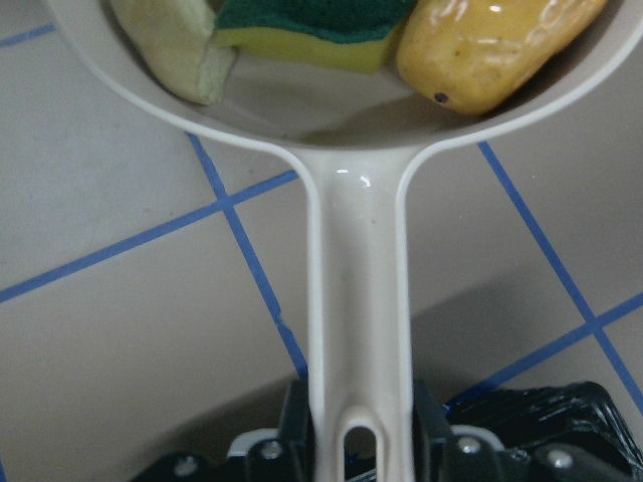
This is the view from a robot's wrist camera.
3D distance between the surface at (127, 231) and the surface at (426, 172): 0.269m
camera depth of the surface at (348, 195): 0.150m
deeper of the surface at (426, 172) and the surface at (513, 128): The surface at (426, 172)
